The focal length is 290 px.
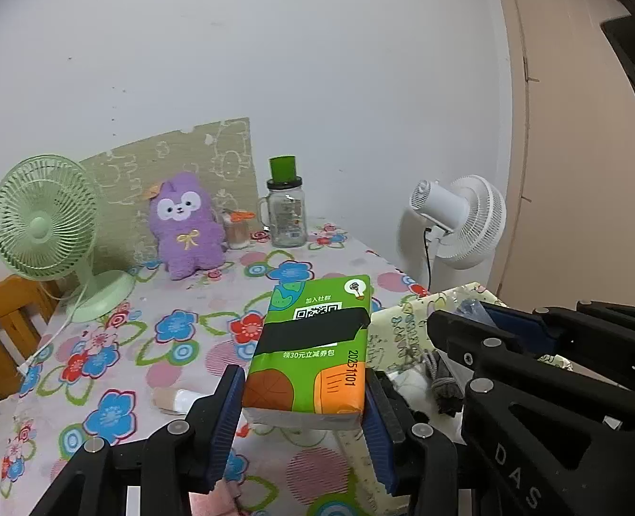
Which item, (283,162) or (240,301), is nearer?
(240,301)

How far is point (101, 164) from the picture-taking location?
48.6 centimetres

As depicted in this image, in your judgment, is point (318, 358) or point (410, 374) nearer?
point (318, 358)

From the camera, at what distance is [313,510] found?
0.18 metres

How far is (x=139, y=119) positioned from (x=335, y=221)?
1.862 ft

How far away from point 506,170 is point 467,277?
530 mm

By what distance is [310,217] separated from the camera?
771 mm

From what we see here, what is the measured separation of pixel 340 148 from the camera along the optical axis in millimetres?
728

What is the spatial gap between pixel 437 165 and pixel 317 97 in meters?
0.47

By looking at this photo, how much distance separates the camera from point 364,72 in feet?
2.16

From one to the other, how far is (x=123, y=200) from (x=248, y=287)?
0.37 meters

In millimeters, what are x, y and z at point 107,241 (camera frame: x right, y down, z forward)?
(-483, -55, 552)

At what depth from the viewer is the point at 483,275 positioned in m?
1.26

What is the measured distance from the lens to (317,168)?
726 mm

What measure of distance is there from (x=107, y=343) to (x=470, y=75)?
1.25m

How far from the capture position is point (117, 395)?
278 mm

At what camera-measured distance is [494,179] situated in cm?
102.7

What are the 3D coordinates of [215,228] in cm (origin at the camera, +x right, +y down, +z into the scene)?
(-20.3, -6.4, 56.2)

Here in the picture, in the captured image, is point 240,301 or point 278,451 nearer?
point 278,451

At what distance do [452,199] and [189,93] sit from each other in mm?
701

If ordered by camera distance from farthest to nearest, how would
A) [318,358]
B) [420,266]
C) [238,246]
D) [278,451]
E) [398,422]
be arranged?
[420,266], [238,246], [278,451], [318,358], [398,422]

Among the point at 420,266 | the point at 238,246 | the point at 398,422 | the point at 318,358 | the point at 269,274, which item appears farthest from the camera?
the point at 420,266

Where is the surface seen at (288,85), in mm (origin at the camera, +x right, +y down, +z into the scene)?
(-60, -411, 604)
